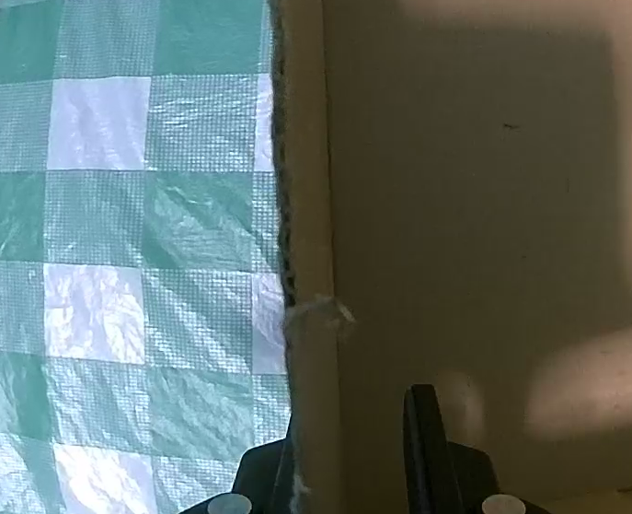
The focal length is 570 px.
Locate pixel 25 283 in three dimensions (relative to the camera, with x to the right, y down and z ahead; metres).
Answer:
(-0.095, 0.009, 0.167)

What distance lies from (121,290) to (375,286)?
0.252 feet

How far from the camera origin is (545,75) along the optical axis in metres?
0.160

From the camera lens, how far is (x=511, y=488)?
0.162 m

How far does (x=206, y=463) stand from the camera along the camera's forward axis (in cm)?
16.6

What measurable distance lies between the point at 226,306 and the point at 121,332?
0.035 meters

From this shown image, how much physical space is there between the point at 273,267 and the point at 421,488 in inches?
3.61

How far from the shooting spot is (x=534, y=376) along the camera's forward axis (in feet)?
0.530

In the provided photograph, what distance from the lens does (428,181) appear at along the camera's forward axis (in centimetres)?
16.2

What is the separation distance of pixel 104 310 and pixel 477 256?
0.115 meters

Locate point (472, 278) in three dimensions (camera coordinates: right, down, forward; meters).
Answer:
(0.046, 0.006, 0.162)

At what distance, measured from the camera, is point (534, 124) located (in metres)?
0.160

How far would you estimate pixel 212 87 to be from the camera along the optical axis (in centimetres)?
16.4

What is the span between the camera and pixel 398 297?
163mm

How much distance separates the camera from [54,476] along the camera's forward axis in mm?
168

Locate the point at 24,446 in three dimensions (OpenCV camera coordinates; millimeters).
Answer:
(-101, 64, 168)

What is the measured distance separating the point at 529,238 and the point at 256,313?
3.33 inches

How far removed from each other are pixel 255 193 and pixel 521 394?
0.331 feet
